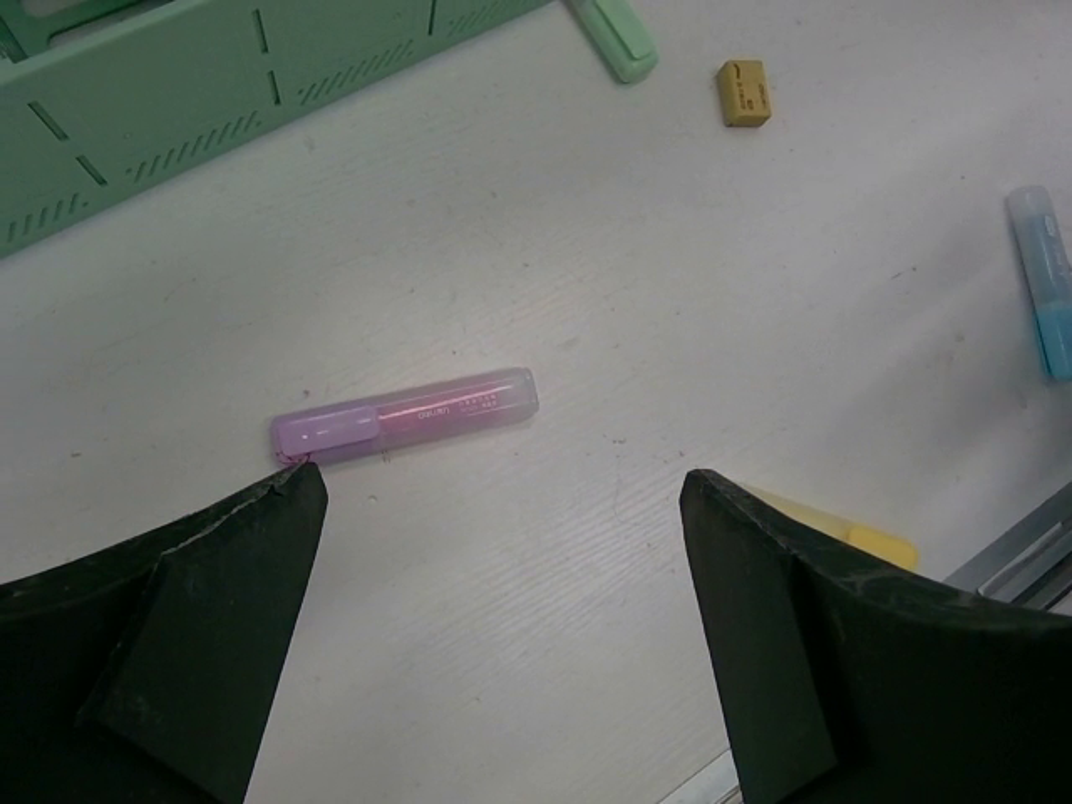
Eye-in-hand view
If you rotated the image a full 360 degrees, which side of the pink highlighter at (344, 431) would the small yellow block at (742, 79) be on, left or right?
Right
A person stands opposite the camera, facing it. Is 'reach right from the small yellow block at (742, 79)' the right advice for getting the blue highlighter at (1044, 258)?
No
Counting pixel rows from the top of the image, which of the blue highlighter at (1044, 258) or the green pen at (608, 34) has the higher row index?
The blue highlighter
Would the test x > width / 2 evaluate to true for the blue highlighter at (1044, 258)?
Yes
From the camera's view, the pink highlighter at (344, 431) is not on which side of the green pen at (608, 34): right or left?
Right
